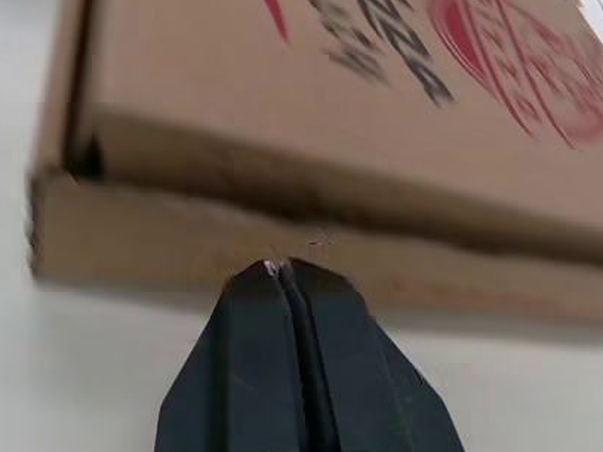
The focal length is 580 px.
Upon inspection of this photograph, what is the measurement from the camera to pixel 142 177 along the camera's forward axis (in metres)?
0.108

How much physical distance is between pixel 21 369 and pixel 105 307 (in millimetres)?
23

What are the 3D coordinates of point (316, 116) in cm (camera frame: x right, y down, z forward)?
(0.3, -2.3, 12.2)

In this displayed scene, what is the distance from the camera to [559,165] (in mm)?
164

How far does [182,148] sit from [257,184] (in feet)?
0.059

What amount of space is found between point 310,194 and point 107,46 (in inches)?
1.96

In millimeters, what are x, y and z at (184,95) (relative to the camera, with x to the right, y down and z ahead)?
(-22, -24, 106)

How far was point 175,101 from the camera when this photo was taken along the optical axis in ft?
0.340

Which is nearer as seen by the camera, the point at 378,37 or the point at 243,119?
the point at 243,119

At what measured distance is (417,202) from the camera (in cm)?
13.2

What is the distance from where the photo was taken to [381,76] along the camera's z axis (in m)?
0.146

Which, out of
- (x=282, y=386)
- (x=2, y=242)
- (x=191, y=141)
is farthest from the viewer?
(x=2, y=242)

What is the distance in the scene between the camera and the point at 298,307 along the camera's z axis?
0.255 feet

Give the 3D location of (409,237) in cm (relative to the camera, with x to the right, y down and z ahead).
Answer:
(2.5, 0.3, 14.0)

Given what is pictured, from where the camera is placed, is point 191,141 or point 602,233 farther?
point 602,233

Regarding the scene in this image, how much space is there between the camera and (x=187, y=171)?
110mm

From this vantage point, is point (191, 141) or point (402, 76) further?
point (402, 76)

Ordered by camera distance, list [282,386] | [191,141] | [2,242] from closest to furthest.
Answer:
[282,386]
[191,141]
[2,242]

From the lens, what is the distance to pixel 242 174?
11.3 cm

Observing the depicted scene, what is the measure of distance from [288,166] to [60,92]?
4.6 centimetres

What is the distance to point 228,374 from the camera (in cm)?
6.5

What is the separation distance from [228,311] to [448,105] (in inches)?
3.98
